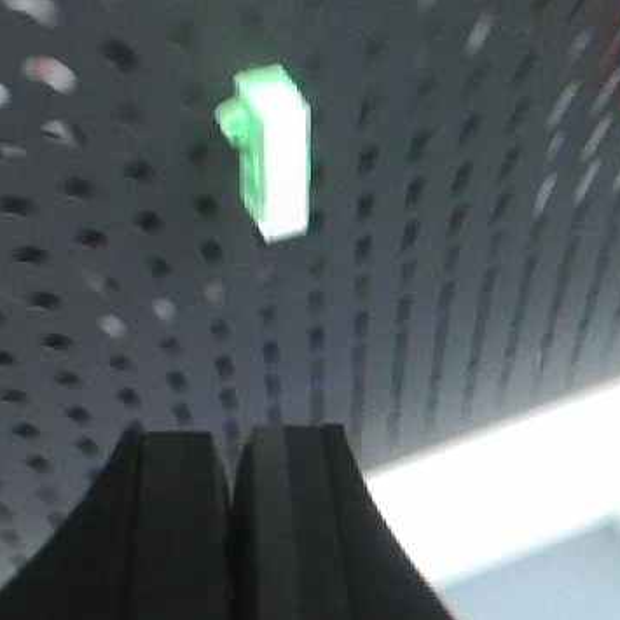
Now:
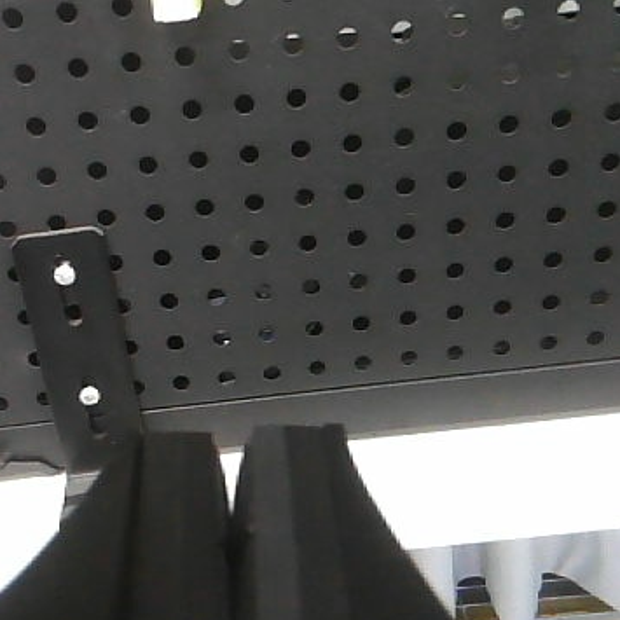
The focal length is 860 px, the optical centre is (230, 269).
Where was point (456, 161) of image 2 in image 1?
[125, 387]
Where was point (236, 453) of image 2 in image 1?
out of view
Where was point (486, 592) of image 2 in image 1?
hidden
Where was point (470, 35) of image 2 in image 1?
[116, 288]
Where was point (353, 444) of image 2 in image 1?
hidden
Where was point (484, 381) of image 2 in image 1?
hidden
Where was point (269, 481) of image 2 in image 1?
on the gripper
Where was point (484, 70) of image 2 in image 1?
[137, 313]
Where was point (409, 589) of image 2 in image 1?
on the gripper
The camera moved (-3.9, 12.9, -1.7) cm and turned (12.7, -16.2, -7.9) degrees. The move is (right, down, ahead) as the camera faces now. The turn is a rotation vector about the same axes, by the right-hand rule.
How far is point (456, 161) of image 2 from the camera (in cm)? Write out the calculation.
Match in image 1: (125, 387)
Lens distortion: small
Corrected for the turn = (125, 387) rotated by (-12.7, 16.2, 7.9) degrees = (341, 593)
Shift in y = 593 - 161 = 432 px
Pixels from centre = 593 - 269 = 324 px
Depth = (focal length · move down - pixels from centre · move ahead) / shift = (860 · 12.9 - 324 · (-1.7)) / 432 = (11094 - (-550.8)) / 432 = 11644.8 / 432 = 27.0 cm
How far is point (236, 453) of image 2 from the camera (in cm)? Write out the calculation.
Match in image 1: out of view, so can't triangulate
Depth ≈ 31.7 cm
